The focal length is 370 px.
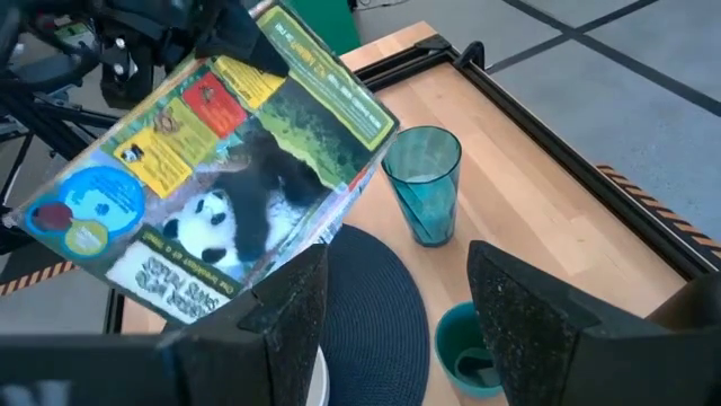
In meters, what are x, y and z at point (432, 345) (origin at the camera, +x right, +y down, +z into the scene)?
(0.086, 0.172, 0.434)

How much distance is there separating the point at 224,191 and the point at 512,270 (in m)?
0.247

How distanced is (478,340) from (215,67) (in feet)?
1.214

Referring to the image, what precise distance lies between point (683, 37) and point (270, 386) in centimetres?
262.4

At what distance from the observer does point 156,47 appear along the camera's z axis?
0.276 metres

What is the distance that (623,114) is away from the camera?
5.451 feet

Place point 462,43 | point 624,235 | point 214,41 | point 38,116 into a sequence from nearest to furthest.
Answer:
point 214,41 < point 624,235 < point 38,116 < point 462,43

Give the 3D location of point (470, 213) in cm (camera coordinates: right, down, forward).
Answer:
(16.1, 1.9, 53.3)

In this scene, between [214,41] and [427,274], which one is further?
[427,274]

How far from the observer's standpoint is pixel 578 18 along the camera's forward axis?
2.212m

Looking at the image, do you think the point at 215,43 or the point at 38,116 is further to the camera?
the point at 38,116

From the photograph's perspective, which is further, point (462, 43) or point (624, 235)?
point (462, 43)

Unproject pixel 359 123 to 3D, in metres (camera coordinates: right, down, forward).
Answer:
(0.000, -0.070, 0.333)

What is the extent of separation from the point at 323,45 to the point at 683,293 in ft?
1.142

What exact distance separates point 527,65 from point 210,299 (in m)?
2.229

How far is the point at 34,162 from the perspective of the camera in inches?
110.72

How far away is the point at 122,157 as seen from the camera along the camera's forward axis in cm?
24.7

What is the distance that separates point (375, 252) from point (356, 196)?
21.0 centimetres

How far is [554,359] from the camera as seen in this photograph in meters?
0.065

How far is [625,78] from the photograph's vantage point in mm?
1798

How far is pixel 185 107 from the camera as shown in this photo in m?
0.272

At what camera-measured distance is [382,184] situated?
2.006 ft

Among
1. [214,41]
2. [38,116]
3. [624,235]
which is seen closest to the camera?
[214,41]
